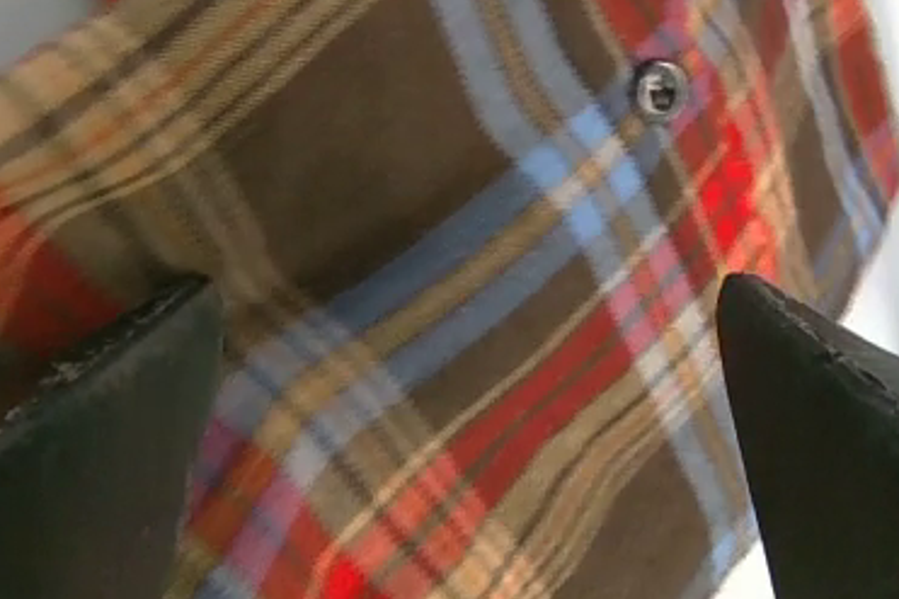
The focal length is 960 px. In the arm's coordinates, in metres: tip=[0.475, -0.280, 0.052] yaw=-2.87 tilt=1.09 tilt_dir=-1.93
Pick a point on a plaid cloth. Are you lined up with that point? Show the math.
Plaid cloth: at (345, 103)
Going straight down, the gripper lands at: (370, 272)
Gap right in the image ≈ -0.007 m
Gap up in the image ≈ 0.029 m
Image right, in the arm's axes = (cos(yaw), sin(yaw)) = (cos(-2.87), sin(-2.87)) = (-0.963, -0.268)
Image up, in the arm's axes = (-sin(yaw), cos(yaw)) = (0.268, -0.963)
Move = gap right × image right + gap up × image up = -0.007 × (-0.963, -0.268) + 0.029 × (0.268, -0.963) = (0.015, -0.026) m
Target = tip + move = (0.475, -0.280) + (0.015, -0.026) = (0.490, -0.306) m
Length of the move = √(0.015² + (-0.026)²) = 0.030 m
Lined up (within 0.02 m)? 0.030 ≥ 0.02, so no
